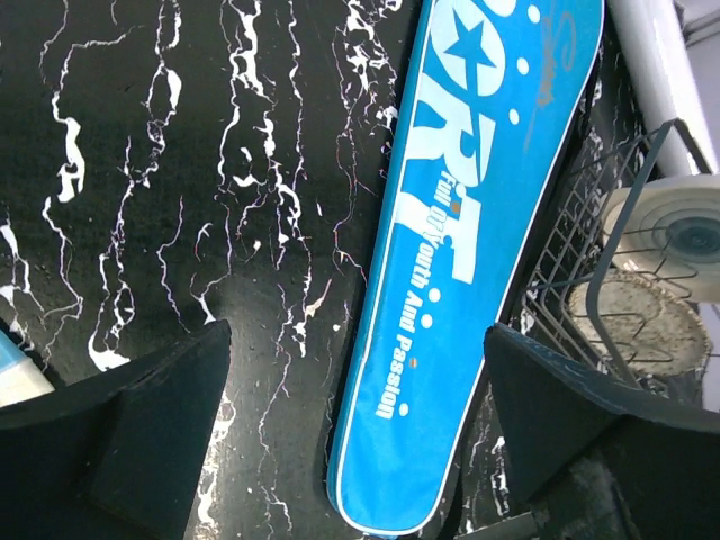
Input: depth of the blue cover near (473, 225)
Output: around 41.9 cm
Input: Say whether the blue cover near (473, 225) is left of the gripper. (yes/no)
Output: no
